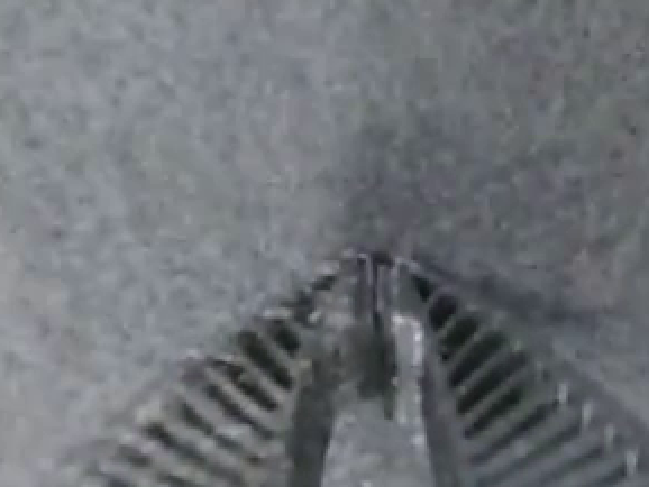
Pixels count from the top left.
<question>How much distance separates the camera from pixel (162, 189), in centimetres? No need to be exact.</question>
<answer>~12 cm</answer>
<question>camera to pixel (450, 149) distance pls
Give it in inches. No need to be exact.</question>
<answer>~4 in</answer>
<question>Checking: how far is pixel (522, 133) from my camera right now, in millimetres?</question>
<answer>~109 mm</answer>
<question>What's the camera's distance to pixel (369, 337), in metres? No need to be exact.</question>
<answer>~0.12 m</answer>
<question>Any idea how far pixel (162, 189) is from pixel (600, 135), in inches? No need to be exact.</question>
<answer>~2 in</answer>
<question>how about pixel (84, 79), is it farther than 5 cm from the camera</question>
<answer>yes</answer>
